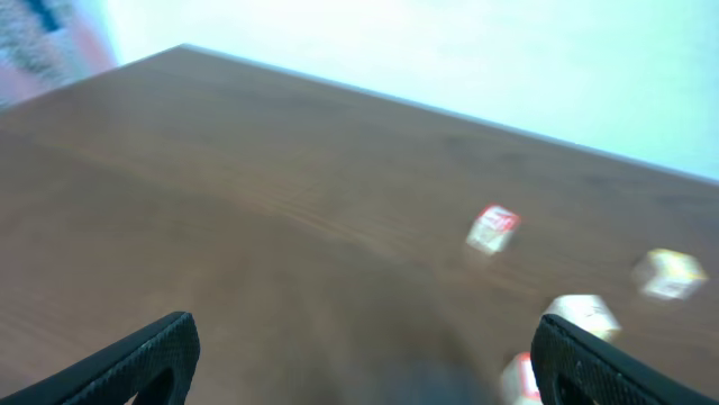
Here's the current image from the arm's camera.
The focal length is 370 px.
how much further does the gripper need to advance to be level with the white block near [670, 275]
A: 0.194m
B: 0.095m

A: 0.194m

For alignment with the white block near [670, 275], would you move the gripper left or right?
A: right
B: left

A: right

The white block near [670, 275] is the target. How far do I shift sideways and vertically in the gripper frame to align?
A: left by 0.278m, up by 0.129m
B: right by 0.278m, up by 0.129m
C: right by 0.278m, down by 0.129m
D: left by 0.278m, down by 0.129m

C: right by 0.278m, down by 0.129m

